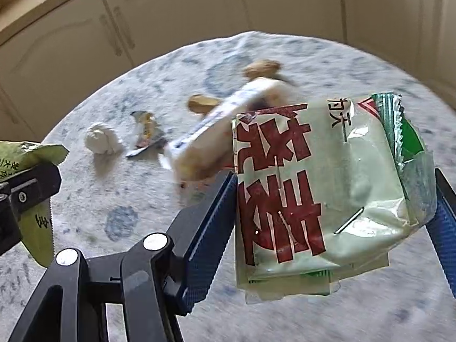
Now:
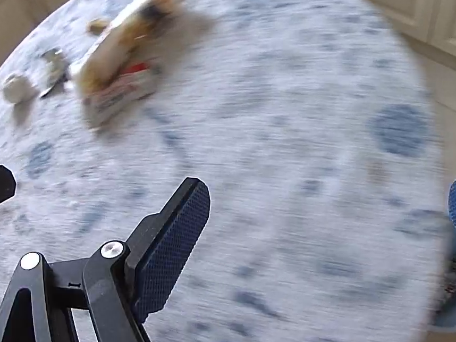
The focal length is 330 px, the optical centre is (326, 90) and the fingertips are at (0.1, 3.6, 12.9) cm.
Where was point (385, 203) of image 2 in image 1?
out of view
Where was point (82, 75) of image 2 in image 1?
[181, 159]
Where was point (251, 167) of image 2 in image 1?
[347, 290]
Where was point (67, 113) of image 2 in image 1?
[156, 185]
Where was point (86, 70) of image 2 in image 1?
[187, 156]
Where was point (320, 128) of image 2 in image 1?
[417, 262]
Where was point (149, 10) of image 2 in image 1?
[258, 104]
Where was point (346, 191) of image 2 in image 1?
[431, 322]
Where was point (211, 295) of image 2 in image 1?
out of view
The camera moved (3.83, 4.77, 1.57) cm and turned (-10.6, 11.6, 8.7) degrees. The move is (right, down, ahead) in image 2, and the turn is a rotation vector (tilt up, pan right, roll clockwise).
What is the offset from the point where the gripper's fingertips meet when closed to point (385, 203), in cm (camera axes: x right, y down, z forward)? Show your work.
Same point in image 1: out of view, so can't triangulate
Estimated depth ≈ 18.0 cm
Right of the camera ≈ 3.4 cm
Down from the camera ≈ 6.5 cm
Offset = (right, down, depth) − fingertips = (3.4, 6.5, 18.0) − (0.1, 3.6, 12.9) = (3.3, 2.9, 5.1) cm
Would the fingertips close on that exact spot? no
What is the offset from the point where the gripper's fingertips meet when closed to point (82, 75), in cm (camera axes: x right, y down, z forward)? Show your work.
Same point in image 1: (181, 159)
Lens distortion: too large to triangulate
Estimated depth ≈ 22.1 cm
Right of the camera ≈ -20.4 cm
Down from the camera ≈ -1.3 cm
Offset = (right, down, depth) − fingertips = (-20.4, -1.3, 22.1) − (0.1, 3.6, 12.9) = (-20.5, -4.9, 9.2) cm
Would the fingertips close on that exact spot? no
